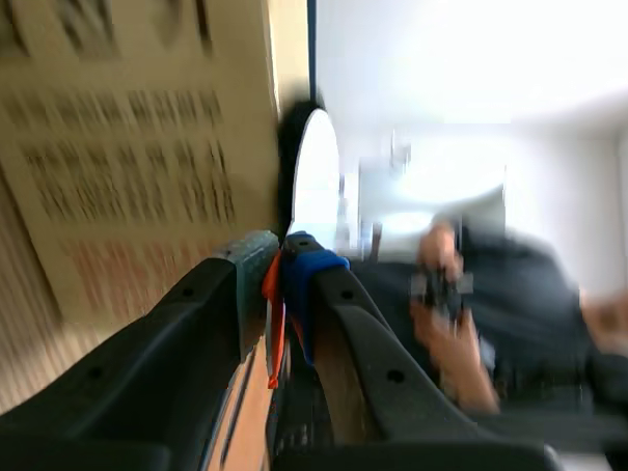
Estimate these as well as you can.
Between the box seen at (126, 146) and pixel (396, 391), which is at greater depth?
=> The box seen at (126, 146).
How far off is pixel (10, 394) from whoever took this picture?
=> 0.152 m.
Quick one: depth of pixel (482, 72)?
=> 1.898 m.
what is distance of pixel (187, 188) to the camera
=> 0.137 m.
